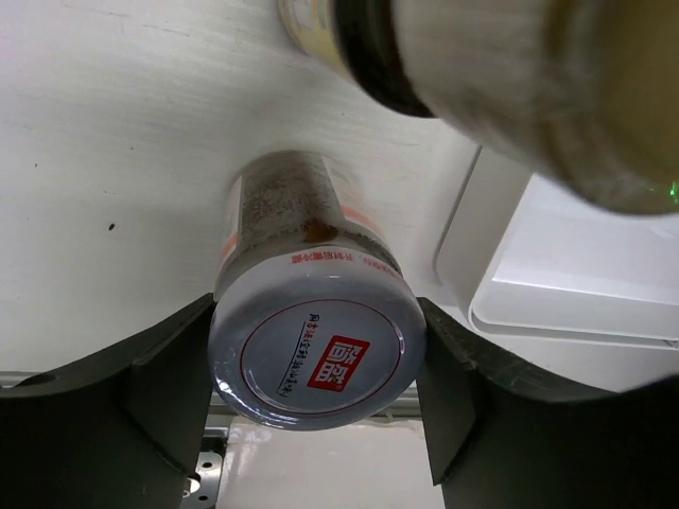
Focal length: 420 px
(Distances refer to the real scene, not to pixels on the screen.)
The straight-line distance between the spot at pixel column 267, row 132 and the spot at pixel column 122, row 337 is 13.5 cm.
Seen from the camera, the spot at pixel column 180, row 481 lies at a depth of 10.6 cm.
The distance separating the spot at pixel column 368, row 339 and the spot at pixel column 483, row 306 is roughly 11.5 cm.
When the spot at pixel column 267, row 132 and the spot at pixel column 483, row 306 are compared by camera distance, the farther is the spot at pixel column 483, row 306.
